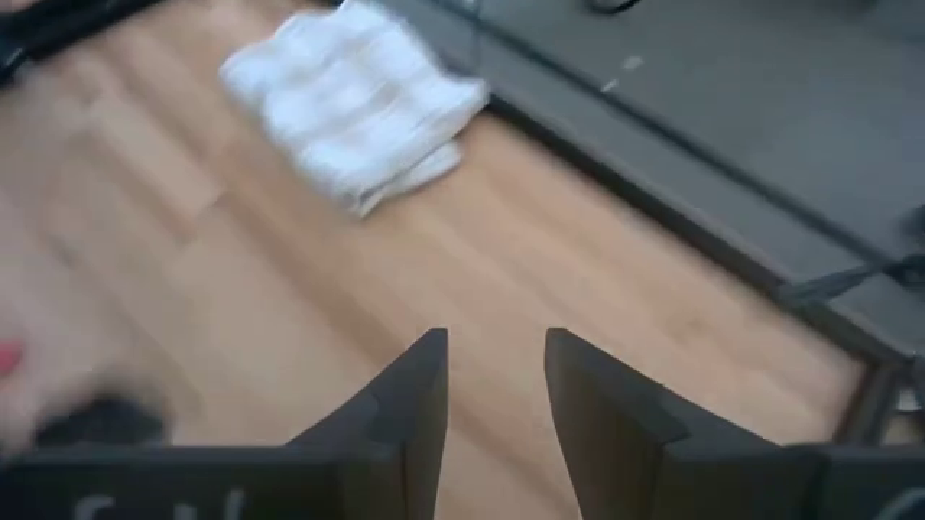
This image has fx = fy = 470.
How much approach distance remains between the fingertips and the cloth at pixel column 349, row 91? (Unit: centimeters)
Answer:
42.7 cm
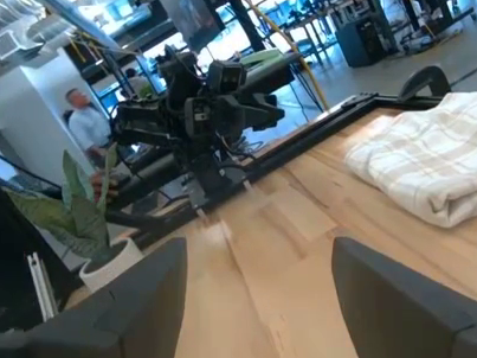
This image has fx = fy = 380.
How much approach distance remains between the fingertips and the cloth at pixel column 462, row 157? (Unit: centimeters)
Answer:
31.2 cm
